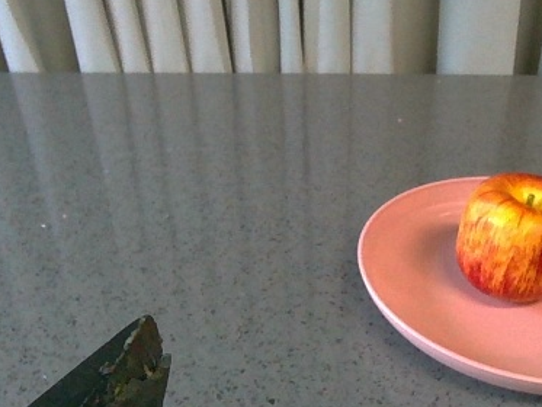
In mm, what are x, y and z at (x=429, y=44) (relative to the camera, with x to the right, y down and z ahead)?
(202, -204, 721)

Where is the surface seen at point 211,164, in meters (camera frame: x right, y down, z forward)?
(-0.050, -0.033, 0.511)

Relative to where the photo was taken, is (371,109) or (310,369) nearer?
(310,369)

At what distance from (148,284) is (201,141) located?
0.714 feet

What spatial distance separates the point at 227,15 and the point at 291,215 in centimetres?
37.1

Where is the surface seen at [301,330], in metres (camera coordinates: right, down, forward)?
(0.017, 0.070, 0.320)

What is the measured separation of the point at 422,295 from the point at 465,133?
26.9 centimetres

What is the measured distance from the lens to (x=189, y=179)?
0.491 m

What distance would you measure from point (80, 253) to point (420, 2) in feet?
1.646

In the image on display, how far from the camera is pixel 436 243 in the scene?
1.228 feet

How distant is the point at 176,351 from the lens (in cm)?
31.4

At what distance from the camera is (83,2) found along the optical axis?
70.7 cm

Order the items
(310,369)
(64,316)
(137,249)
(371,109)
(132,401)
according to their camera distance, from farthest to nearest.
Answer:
(371,109) → (137,249) → (64,316) → (310,369) → (132,401)

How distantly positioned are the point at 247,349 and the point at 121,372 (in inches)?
9.13

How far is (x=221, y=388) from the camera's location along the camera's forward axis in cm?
28.9

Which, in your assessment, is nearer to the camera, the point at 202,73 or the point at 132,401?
the point at 132,401

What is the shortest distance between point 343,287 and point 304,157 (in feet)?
0.625

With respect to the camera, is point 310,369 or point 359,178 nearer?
point 310,369

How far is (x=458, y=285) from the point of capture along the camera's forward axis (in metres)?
0.337

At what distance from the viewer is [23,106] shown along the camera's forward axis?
659 mm

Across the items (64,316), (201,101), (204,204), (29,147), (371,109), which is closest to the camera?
(64,316)

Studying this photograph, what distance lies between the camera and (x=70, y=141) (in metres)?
0.571

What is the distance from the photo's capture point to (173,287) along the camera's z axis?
36.4cm
